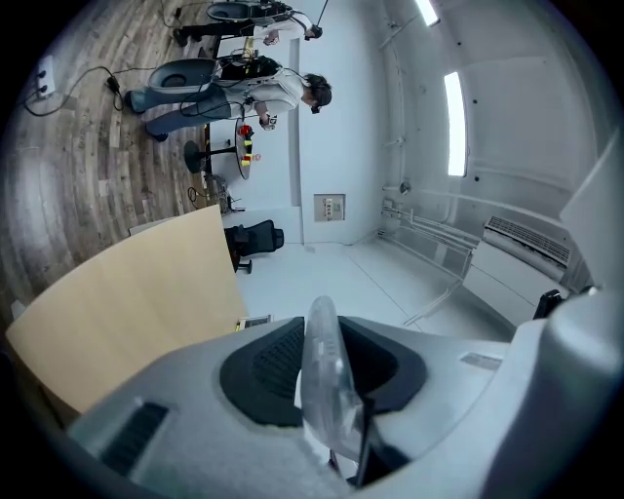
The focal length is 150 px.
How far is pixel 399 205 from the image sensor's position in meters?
2.26

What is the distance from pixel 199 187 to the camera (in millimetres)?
1606

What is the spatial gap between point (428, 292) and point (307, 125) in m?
2.80

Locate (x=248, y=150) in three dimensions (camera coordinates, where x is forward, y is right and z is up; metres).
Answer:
(1.741, -0.947, 1.374)

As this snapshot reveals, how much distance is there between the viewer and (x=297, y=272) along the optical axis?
195.8 centimetres

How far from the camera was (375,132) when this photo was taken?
2.03 m

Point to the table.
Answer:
[128,291]

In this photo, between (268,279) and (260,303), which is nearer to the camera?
(260,303)

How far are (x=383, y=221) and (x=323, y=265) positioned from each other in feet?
5.24

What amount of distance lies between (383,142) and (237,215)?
110.37 inches

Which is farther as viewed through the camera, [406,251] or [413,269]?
[406,251]

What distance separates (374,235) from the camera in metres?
2.84

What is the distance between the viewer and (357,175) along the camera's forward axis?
7.569ft

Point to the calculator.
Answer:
[323,396]

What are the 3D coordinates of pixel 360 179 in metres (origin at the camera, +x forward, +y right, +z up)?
(2.344, 0.771, 1.178)

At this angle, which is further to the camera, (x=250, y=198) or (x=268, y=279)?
(x=250, y=198)

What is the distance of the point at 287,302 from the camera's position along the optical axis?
1442 millimetres

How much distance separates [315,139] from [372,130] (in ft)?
3.41

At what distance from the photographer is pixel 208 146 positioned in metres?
1.74
